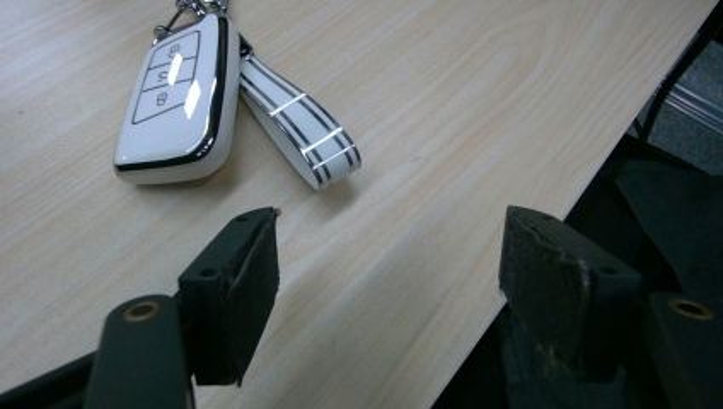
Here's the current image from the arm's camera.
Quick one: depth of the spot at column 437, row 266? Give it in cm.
about 13.0 cm

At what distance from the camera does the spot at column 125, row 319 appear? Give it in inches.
about 2.4 in

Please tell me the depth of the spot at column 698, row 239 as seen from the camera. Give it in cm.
about 24.0 cm

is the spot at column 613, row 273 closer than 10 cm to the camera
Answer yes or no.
yes

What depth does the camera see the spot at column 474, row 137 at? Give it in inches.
about 6.1 in

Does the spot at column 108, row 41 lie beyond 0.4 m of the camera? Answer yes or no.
no

